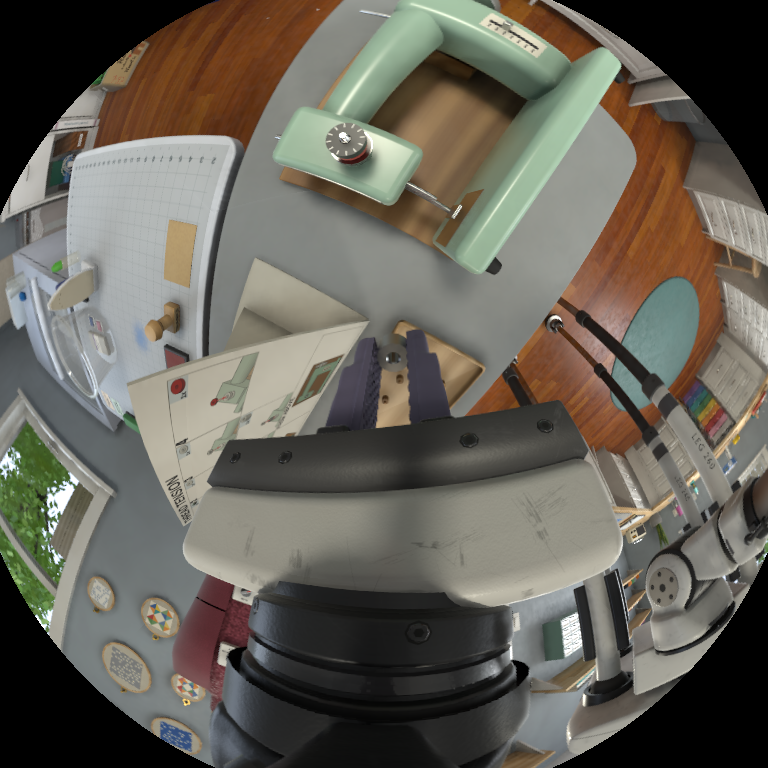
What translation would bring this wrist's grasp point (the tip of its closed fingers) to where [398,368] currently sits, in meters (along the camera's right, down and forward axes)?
(0.003, 0.013, -0.005)

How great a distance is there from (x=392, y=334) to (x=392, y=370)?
0.069 feet

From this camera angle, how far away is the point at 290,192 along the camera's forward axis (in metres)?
0.24

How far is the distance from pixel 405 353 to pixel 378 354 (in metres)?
0.01

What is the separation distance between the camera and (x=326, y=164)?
0.486ft

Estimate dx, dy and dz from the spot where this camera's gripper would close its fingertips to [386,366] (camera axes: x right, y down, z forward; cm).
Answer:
(-0.4, 1.2, -0.5)

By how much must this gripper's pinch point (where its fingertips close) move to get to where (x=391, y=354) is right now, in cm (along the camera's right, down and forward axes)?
(-0.1, 0.4, 0.0)

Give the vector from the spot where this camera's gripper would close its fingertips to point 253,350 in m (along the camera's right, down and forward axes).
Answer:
(-0.116, -0.007, 0.042)

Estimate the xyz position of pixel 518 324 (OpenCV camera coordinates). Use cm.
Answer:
(20.5, -9.1, 34.1)

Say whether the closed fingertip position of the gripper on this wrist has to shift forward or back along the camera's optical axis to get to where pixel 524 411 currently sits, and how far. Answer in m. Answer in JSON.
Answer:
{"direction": "back", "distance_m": 0.091}

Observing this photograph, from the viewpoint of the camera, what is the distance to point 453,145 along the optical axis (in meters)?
0.19

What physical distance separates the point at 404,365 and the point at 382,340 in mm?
19

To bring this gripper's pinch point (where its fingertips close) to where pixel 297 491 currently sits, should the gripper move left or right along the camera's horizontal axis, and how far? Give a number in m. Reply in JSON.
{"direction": "left", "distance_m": 0.028}

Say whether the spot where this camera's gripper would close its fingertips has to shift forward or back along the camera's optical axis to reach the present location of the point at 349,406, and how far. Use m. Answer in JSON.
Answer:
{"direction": "back", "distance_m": 0.053}

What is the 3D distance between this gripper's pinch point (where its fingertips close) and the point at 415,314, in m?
0.21

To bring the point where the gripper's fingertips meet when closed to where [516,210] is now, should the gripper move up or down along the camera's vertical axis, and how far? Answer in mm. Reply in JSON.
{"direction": "up", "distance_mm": 100}

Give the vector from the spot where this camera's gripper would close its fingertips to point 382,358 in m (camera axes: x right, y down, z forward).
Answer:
(-0.007, 0.007, -0.009)

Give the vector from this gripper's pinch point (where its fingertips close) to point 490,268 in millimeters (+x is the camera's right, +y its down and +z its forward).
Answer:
(76, -67, 17)

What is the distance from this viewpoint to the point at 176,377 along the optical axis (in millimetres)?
135

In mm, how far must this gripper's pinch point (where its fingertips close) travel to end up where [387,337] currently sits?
9
